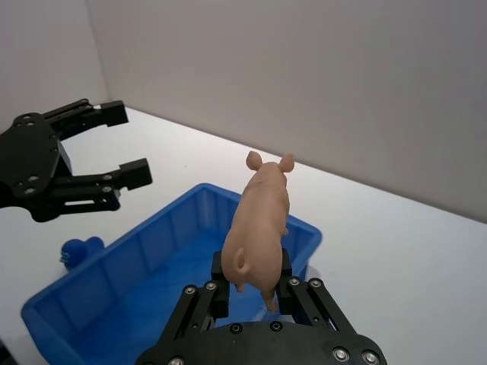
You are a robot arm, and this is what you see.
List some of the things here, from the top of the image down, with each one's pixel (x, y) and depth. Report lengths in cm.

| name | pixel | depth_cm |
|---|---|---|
| blue rubber duck | [74, 252] | 35.0 |
| blue plastic bin | [115, 306] | 32.8 |

